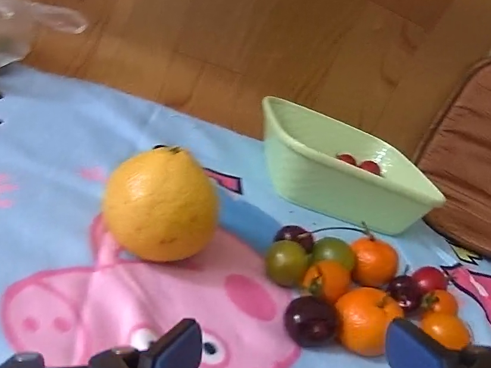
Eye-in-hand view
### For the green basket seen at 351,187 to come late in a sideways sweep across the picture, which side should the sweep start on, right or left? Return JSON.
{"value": "left"}

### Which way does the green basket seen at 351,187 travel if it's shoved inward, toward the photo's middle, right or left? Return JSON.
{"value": "left"}

